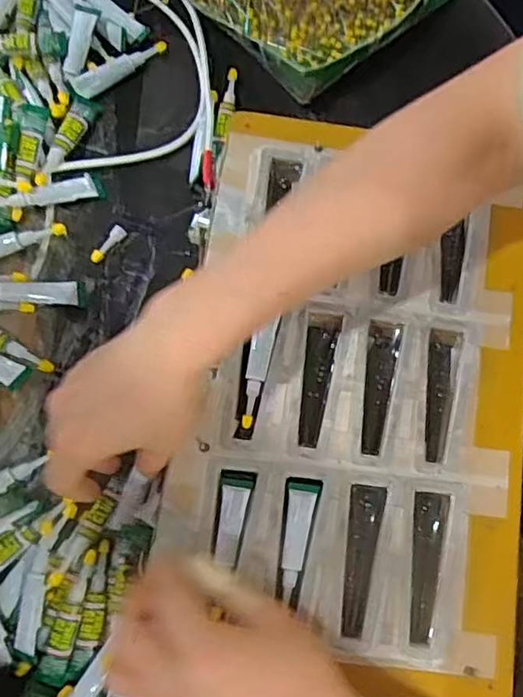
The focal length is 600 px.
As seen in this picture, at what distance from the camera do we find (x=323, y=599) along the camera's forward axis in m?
0.35

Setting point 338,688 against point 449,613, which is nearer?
point 338,688

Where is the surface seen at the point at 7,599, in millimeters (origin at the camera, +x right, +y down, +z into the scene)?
(-159, 164, 404)

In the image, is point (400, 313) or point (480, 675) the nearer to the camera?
point (480, 675)

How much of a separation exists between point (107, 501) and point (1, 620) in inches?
3.76

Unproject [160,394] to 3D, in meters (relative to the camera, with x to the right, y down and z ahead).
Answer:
(-0.051, 0.026, 0.329)

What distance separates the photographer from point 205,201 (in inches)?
17.95

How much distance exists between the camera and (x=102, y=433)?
340 millimetres

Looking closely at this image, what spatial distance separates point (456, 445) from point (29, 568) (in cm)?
28.6

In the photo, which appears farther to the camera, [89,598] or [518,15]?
[518,15]

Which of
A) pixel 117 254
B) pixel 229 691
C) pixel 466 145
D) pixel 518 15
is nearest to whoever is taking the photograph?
pixel 229 691

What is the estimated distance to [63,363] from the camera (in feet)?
1.49

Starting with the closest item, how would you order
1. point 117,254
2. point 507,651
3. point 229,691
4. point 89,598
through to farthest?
point 229,691 < point 507,651 < point 89,598 < point 117,254

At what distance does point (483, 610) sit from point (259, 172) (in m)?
0.33

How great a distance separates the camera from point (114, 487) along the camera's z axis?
0.41m

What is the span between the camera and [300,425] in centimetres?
39.1

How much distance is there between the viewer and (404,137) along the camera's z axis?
31.0 cm

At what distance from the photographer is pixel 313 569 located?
0.36 m

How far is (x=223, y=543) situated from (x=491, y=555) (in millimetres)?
170

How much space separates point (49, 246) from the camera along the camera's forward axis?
1.573ft

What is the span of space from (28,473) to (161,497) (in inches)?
4.07

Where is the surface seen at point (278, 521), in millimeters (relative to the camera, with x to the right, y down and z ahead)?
(13, 110, 369)

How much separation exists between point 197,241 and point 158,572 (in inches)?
9.05
